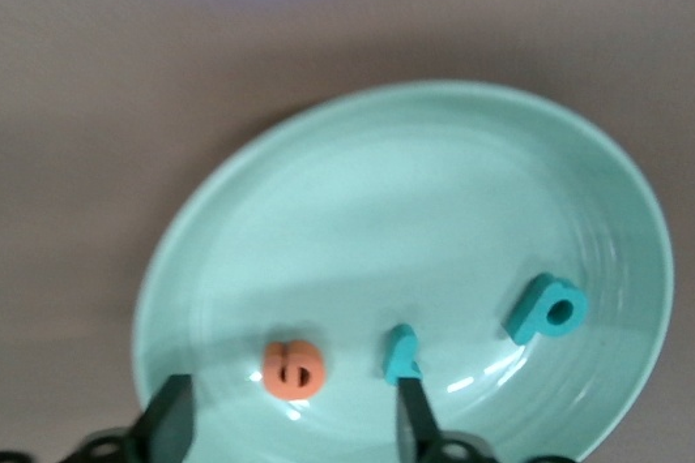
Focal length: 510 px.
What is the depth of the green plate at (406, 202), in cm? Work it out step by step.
Physical size ≈ 18.9 cm
Edges: (136, 384), (661, 215)
Size in pixels = √((661 - 136)² + (384 - 215)²) = 552 px
Distance = focal length · physical size / size in pixels = 510 · 18.9 / 552 = 17.5 cm
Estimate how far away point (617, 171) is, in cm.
16.9
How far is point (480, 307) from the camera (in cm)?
20.7
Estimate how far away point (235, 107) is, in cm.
16.9
